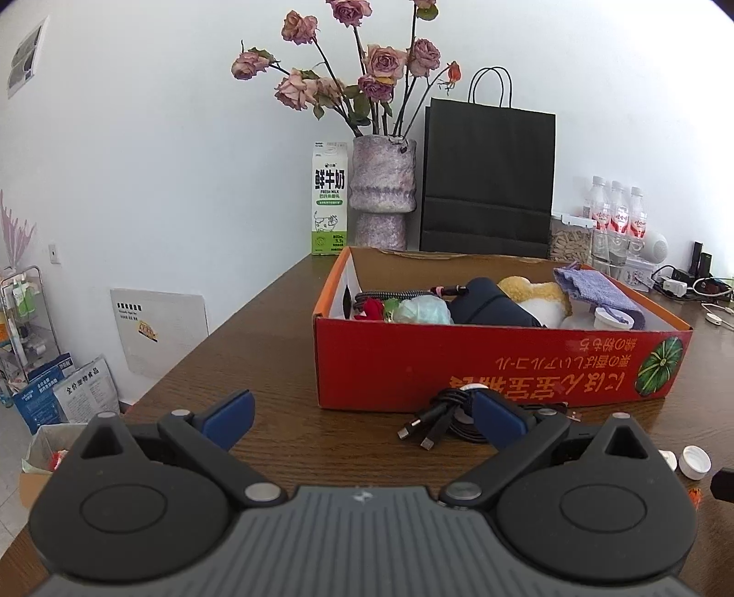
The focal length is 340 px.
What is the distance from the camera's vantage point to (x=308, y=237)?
2.581ft

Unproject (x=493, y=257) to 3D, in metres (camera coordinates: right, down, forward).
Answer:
(0.164, -0.063, 0.411)

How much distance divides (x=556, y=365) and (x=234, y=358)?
10.59 inches

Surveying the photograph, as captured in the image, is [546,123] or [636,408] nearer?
[636,408]

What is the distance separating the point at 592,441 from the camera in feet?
0.235

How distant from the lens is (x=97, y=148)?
2.524ft

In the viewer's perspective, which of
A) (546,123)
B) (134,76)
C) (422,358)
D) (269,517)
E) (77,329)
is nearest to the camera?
(269,517)

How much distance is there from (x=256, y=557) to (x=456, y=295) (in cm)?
32.9

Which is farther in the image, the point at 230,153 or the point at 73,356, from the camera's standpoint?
the point at 73,356

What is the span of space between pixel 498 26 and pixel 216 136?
73.3 cm

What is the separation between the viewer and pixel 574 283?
0.292 meters

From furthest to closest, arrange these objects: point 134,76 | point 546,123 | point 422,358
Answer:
point 134,76
point 546,123
point 422,358

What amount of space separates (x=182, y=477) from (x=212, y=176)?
0.869 meters

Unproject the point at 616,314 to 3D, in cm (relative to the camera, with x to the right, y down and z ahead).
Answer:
(23.0, 0.7, 25.2)

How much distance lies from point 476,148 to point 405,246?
245 mm

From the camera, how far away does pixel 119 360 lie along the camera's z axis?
3.449ft

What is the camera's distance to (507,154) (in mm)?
563

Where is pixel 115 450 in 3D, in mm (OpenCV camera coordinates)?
(-70, 40, 72)

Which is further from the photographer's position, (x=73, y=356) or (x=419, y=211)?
(x=73, y=356)

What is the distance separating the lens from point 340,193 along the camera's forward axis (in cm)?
65.2

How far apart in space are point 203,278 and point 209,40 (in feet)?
2.185

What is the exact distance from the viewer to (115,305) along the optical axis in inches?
37.72

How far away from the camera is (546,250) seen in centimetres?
60.2
